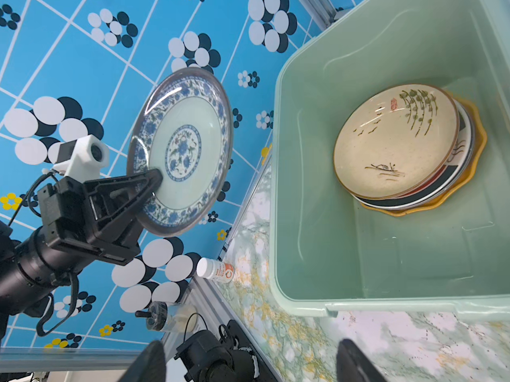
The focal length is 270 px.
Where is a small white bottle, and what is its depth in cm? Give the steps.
Position in the image: (213, 268)
Edge pixels: (196, 266), (233, 274)
Span in the image = √((233 − 196)² + (274 − 266)²) = 38 px
Physical span ≈ 9.2 cm
Depth = focal length × physical span / span in the image = 270 × 9.2 / 38 = 65.4 cm
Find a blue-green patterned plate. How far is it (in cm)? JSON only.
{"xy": [183, 153], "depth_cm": 26.8}
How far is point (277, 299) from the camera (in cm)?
29.1
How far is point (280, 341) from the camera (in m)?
0.490
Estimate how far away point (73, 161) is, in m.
0.299
